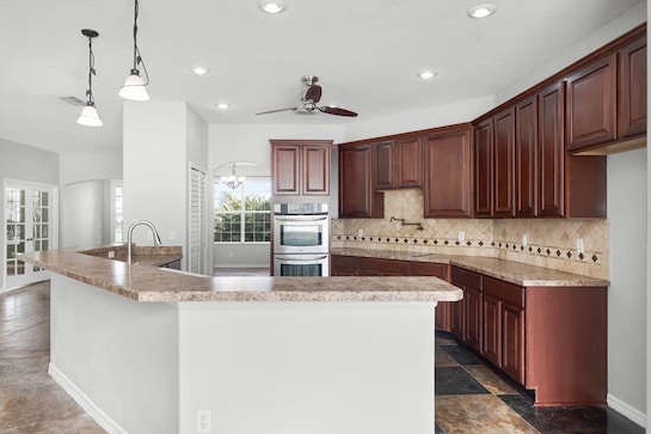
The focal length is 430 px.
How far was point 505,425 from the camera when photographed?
277 centimetres

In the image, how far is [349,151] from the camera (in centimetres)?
569

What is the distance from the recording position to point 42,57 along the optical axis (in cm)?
339

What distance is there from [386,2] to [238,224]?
820 cm

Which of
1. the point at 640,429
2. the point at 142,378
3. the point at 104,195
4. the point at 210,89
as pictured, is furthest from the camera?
the point at 104,195

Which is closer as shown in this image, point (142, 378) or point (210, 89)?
point (142, 378)

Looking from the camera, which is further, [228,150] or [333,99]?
[228,150]

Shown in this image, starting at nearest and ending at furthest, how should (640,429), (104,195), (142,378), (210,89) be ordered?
(142,378), (640,429), (210,89), (104,195)

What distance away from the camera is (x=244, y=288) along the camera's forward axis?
1.84 metres

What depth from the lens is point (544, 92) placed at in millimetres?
3285

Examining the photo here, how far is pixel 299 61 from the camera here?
3611 millimetres

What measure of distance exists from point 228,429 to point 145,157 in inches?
145

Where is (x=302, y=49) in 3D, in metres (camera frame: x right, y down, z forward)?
(-0.18, -1.31, 3.35)

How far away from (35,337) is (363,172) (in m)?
4.19

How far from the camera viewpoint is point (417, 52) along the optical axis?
3.47 metres

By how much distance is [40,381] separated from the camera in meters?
3.27

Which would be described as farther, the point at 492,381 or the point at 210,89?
the point at 210,89

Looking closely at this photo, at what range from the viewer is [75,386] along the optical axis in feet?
9.69

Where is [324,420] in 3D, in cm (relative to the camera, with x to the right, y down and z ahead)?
(-1, 90, 192)

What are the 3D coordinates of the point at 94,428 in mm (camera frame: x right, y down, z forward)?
(-1410, 1292, 2568)

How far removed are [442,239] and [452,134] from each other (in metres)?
1.25

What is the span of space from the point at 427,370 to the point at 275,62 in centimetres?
275

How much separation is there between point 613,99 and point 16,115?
630 cm
